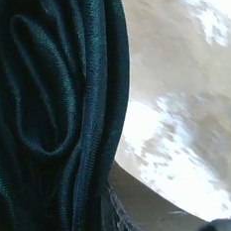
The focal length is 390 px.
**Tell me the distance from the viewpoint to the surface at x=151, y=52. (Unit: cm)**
About 28.1 cm.

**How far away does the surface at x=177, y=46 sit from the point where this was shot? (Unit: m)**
About 0.273 m.

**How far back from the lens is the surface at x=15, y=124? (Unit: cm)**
About 9.7 cm.

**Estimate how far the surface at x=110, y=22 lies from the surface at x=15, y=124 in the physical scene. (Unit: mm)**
About 35 mm.

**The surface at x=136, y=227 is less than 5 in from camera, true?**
Yes.

